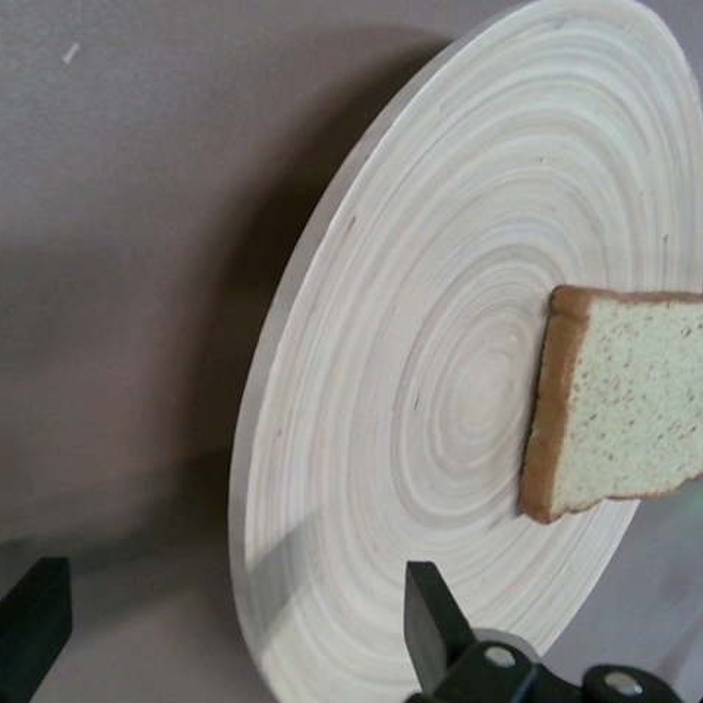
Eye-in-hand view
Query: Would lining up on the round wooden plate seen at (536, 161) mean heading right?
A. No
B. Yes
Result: B
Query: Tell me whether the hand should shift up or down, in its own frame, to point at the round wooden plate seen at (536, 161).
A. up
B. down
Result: A
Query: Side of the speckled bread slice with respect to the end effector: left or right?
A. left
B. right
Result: B
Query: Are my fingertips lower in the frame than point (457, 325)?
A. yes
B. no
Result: A
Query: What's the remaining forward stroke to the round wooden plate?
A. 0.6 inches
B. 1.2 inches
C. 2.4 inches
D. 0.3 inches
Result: C
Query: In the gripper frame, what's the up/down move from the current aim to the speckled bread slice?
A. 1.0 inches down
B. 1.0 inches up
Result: B
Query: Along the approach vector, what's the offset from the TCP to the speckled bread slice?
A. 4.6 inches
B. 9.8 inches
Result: A
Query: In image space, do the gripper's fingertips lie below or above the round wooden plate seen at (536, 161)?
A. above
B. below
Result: B
